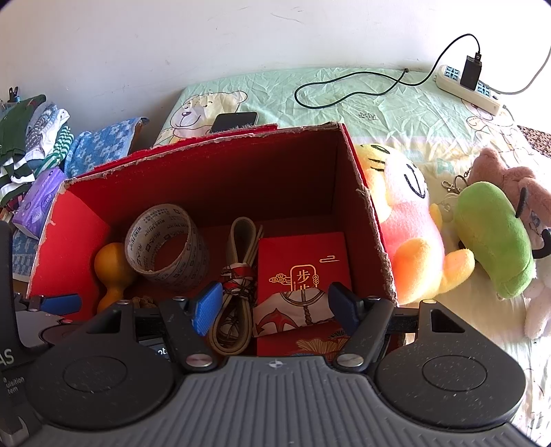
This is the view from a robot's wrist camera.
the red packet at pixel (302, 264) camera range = 21.9 cm
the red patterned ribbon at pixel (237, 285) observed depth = 21.4 cm
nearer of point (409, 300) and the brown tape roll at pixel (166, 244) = point (409, 300)
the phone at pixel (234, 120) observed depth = 39.5 cm
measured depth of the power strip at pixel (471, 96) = 37.3 cm
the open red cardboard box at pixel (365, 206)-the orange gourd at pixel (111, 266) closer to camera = the open red cardboard box
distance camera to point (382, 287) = 12.7 cm
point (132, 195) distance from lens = 23.7 cm
